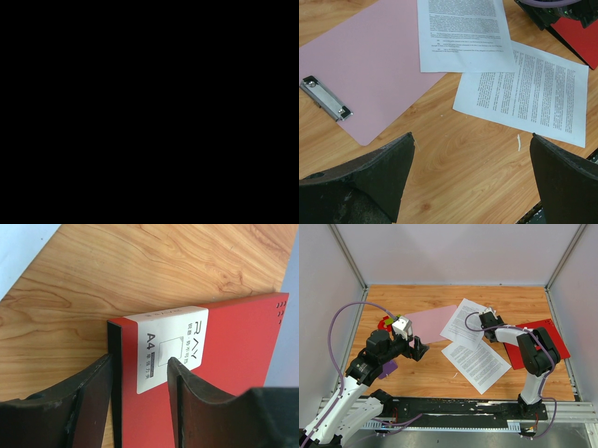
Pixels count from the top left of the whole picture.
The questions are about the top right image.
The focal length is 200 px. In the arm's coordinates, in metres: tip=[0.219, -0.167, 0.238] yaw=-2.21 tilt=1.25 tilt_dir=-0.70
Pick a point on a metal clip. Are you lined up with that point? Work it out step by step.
Metal clip: pixel (323, 98)
Spot straight below the gripper: (446, 166)
Error right in the picture: about -0.217 m
Error up in the picture: about 0.106 m
Picture right, in the arm's axes = (cos(yaw), sin(yaw)) = (cos(-2.21), sin(-2.21)) = (-0.597, -0.803)
Picture up, in the arm's axes = (-sin(yaw), cos(yaw)) = (0.803, -0.597)
Move = error right * picture right + error up * picture up = -0.217 * (-0.597, -0.803) + 0.106 * (0.803, -0.597) = (0.215, 0.111) m
Goal = tip + move = (0.219, -0.167) + (0.215, 0.111) = (0.434, -0.056) m
Distance to move = sqrt(0.215^2 + 0.111^2) = 0.242 m
Lined up (within 0.02 m)? 0.242 >= 0.02, so no
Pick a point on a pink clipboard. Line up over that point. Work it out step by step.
Pink clipboard: pixel (365, 70)
Spot straight below the gripper: (446, 166)
Error right in the picture: about -0.161 m
Error up in the picture: about 0.170 m
Picture right, in the arm's axes = (cos(yaw), sin(yaw)) = (cos(-2.21), sin(-2.21)) = (-0.597, -0.803)
Picture up, in the arm's axes = (-sin(yaw), cos(yaw)) = (0.803, -0.597)
Move = error right * picture right + error up * picture up = -0.161 * (-0.597, -0.803) + 0.170 * (0.803, -0.597) = (0.233, 0.028) m
Goal = tip + move = (0.219, -0.167) + (0.233, 0.028) = (0.452, -0.139) m
Distance to move = sqrt(0.233^2 + 0.028^2) = 0.235 m
Lined up already (within 0.02 m)? 0.235 >= 0.02, so no
